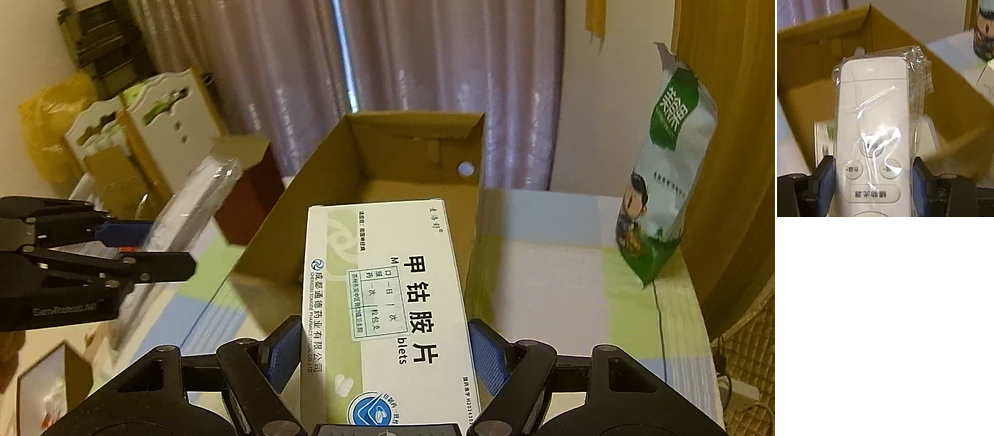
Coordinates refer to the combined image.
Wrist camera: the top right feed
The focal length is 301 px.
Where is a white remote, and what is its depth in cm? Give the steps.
Pixel: (873, 139)
Endpoints: (835, 151), (910, 151)
Apparent size = 910 - 835 = 75 px
Real size: about 3.5 cm
Depth = focal length * real size / apparent size = 301 * 3.5 / 75 = 14.0 cm
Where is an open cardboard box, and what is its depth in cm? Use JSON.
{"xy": [966, 106], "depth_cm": 36.1}
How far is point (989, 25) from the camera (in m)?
0.535
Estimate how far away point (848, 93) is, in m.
0.156
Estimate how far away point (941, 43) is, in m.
0.654
